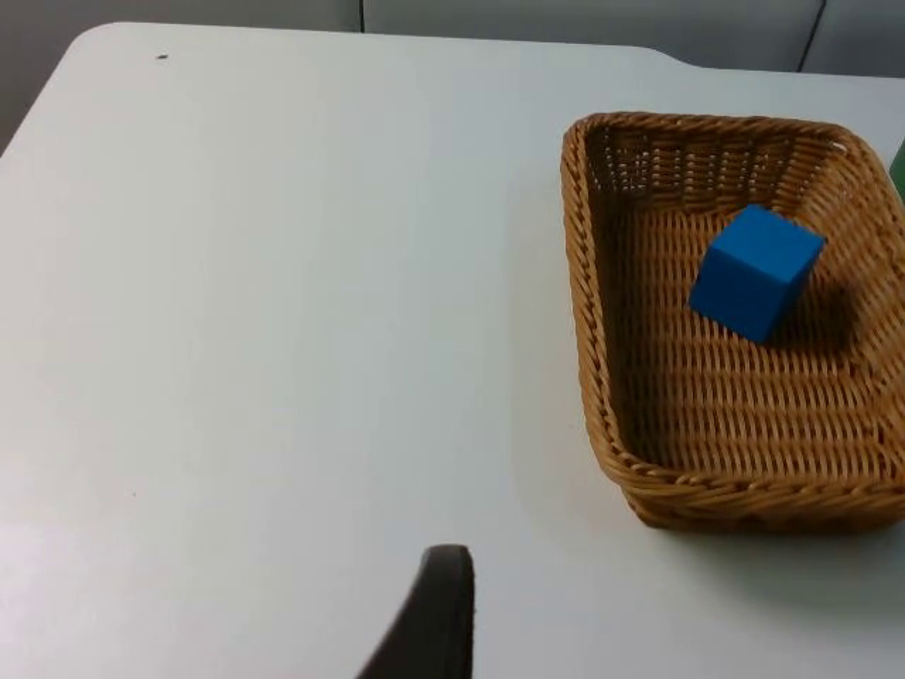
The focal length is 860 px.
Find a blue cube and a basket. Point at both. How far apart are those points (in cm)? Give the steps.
Blue cube: at (757, 273), depth ~ 48.7 cm
Basket: at (587, 326), depth ~ 45.2 cm
Gap in the image plane ~ 10.4 cm
Depth gap = 48.7 - 45.2 = 3.5 cm
Straight-line distance = sqrt(gap in the image plane**2 + depth gap**2) = sqrt(10.4**2 + 3.5**2) = 11.0 cm
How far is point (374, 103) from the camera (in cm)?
69.3
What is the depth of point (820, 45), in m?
0.79
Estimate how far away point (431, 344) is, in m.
0.53
